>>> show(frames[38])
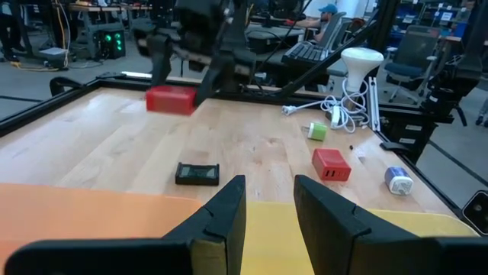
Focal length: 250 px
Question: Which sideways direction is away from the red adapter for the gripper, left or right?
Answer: Left

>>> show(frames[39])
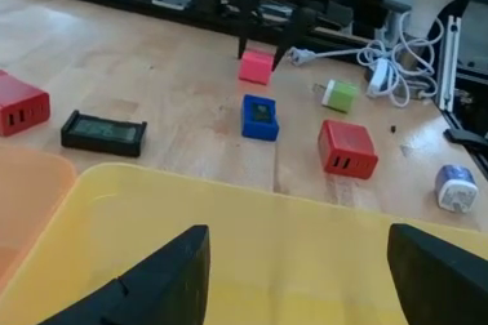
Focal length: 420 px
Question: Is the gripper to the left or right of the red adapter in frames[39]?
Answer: Right

